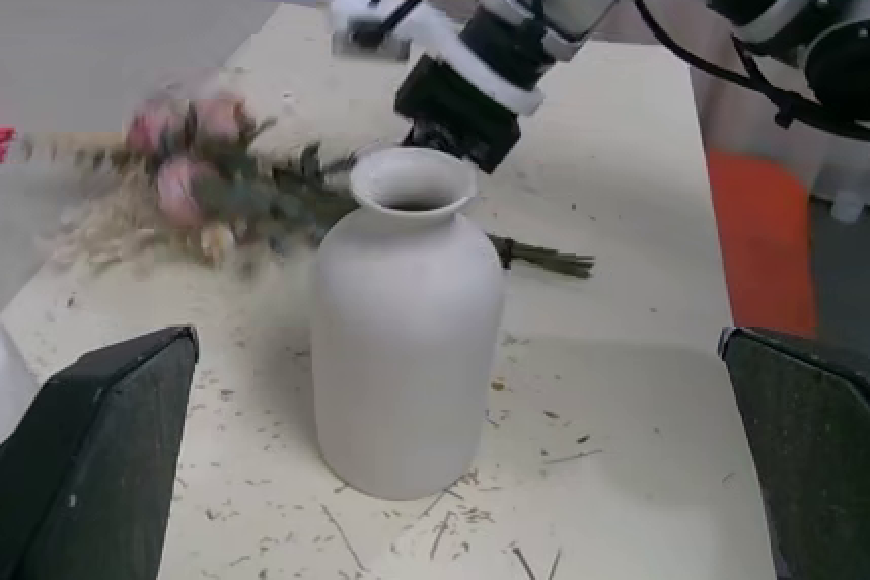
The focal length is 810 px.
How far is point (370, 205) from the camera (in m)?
0.272
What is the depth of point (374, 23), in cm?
39.0
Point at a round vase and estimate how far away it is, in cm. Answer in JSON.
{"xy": [404, 323], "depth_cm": 27.9}
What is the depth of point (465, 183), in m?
0.286
